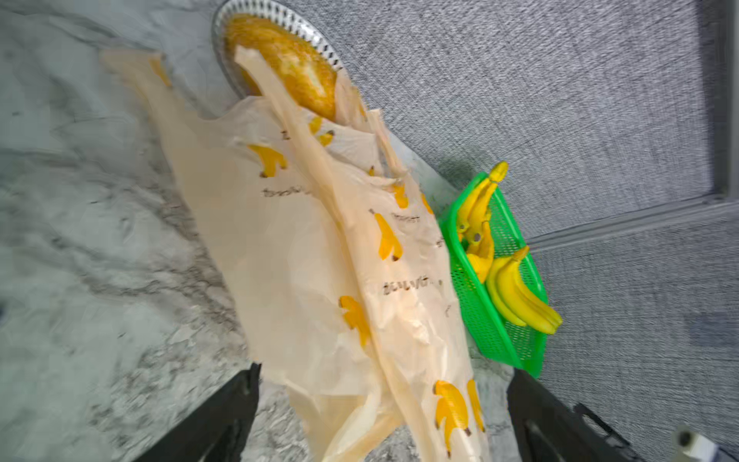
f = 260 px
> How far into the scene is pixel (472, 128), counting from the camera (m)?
0.552 m
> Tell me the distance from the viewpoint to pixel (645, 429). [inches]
22.6 in
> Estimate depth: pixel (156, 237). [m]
0.244 m
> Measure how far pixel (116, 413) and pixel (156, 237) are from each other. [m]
0.136 m
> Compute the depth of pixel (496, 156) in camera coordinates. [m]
0.604 m
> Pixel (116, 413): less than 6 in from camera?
no
